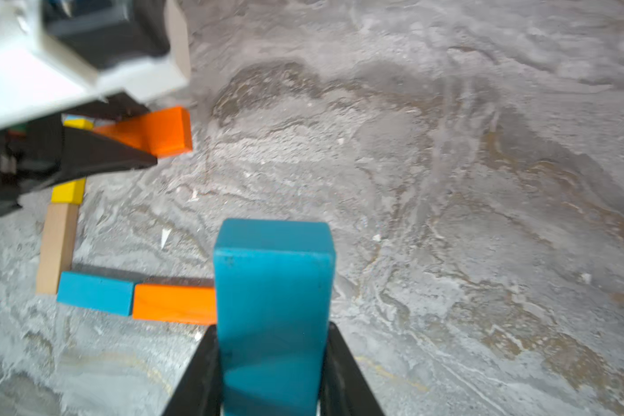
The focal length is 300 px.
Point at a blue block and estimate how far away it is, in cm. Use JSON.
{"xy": [273, 258], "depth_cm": 7.0}
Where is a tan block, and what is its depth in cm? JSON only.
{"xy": [62, 214], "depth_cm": 33.0}
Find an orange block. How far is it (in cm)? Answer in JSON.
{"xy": [160, 303], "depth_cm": 28.2}
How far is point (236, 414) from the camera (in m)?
0.087
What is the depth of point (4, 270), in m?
0.356
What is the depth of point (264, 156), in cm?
29.9
